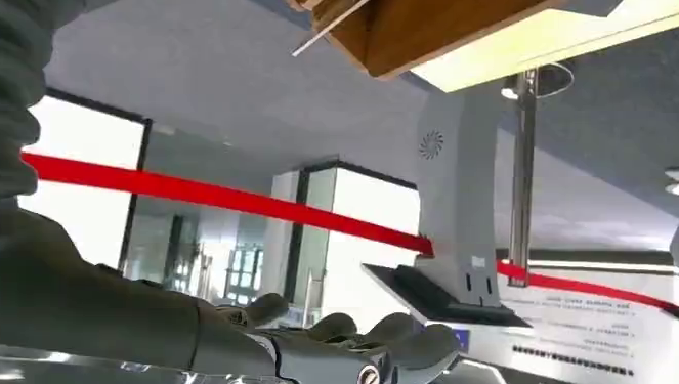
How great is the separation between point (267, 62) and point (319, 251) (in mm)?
1690

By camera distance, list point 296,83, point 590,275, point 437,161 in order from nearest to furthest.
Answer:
1. point 437,161
2. point 296,83
3. point 590,275

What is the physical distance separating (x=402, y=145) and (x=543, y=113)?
37.61 inches

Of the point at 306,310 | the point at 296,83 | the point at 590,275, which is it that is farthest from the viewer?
the point at 590,275

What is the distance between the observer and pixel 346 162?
351.7cm

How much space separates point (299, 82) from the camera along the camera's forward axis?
87.56 inches

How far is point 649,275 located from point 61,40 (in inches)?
281.54

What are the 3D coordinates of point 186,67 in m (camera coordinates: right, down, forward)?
(-0.752, -0.614, 2.205)

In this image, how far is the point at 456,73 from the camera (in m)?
0.43

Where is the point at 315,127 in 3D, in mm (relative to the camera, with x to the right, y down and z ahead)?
(-149, -404, 2817)

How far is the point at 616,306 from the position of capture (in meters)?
6.37

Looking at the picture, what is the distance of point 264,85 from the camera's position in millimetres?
2305

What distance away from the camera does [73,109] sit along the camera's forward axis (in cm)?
275.2

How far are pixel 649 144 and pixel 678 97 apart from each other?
61.4cm

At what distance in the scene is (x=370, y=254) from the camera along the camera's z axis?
3542 millimetres

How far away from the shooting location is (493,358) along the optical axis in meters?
7.52

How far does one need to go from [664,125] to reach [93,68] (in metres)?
2.91

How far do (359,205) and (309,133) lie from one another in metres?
0.85

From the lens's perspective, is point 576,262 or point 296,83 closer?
point 296,83

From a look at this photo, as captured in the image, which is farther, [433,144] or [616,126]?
[616,126]

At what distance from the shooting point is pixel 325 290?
325.1 cm

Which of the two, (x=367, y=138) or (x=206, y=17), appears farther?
(x=367, y=138)

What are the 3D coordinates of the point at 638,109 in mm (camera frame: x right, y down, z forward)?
(1387, -384, 2066)
